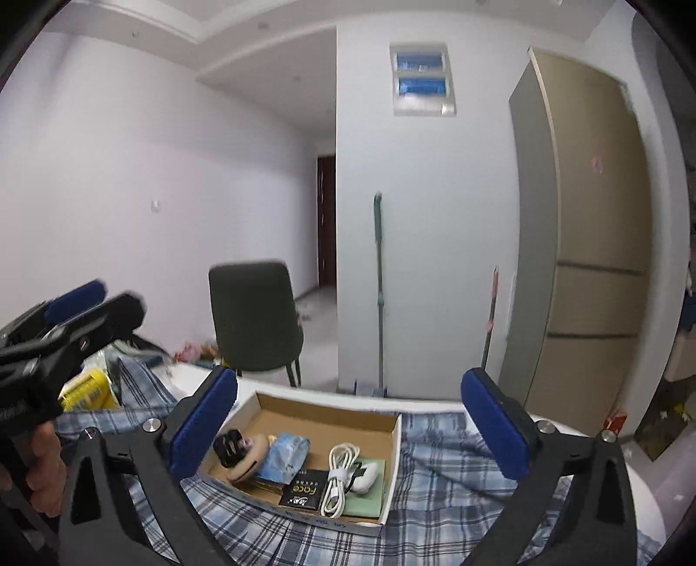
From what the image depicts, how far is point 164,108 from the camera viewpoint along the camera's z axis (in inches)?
49.32

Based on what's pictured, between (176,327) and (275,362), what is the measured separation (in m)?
1.118

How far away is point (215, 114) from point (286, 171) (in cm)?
139.9

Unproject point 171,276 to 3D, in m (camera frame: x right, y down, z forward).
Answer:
(-1.301, -0.107, 1.675)

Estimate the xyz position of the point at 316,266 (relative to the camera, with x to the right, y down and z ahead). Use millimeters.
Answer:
(-481, -395, 4304)

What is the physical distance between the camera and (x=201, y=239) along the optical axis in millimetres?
1946

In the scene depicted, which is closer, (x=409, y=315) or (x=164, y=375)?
(x=164, y=375)

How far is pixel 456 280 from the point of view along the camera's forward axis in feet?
4.117

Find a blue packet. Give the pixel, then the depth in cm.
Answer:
[287,453], 27.7 cm

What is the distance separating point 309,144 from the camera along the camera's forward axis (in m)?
3.584

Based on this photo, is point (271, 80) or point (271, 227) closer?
point (271, 80)

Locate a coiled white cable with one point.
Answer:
(342,477)

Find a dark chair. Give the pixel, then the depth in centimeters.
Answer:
[252,314], 108.1 centimeters

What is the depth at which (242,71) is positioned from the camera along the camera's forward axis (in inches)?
59.79

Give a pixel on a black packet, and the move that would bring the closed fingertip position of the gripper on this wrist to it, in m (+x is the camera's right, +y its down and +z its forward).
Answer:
(305, 490), offset (-0.048, 0.189, 0.109)

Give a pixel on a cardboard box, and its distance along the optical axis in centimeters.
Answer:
[394,449], 30.7 centimeters

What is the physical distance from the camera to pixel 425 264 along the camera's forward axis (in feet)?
4.215

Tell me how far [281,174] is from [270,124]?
0.658 meters

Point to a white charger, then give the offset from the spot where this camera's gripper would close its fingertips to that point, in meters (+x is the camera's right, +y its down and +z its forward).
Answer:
(368, 475), offset (0.023, 0.170, 0.118)

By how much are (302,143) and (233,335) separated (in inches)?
127.90

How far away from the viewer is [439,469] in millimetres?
277

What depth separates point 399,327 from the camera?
55.04 inches

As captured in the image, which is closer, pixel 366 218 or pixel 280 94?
pixel 366 218
